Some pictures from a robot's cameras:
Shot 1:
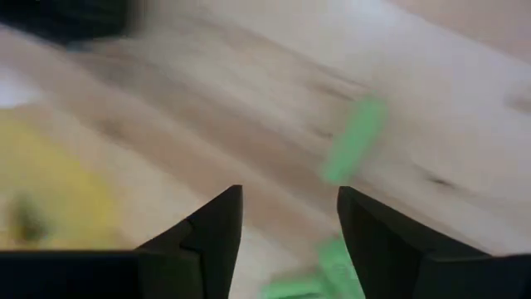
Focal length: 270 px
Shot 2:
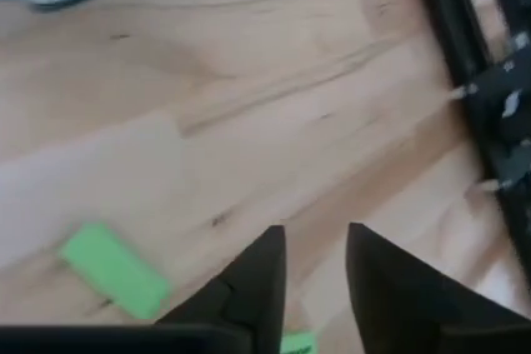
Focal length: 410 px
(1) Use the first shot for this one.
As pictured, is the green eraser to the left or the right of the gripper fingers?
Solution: right
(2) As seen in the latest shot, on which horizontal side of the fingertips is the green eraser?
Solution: left
